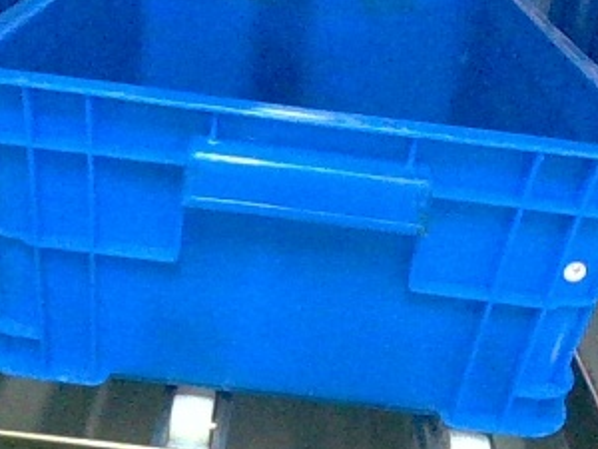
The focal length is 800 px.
**Question:** Between point (240, 46) and the big blue crate at (292, 184), what's closest to the camera?
**Answer:** The big blue crate at (292, 184)

**Question:** Who's closer to the camera, point (164, 360) or point (563, 62)?
**Answer:** Point (164, 360)

**Question:** What's the z-distance of point (545, 424) from the camera?
**Answer:** ~41.1 cm

**Question:** From where the camera stands, is point (549, 86) or point (154, 46) closer?
**Answer:** Point (549, 86)

**Question:** What's the depth to point (471, 158)?
**Answer:** ~34.2 cm

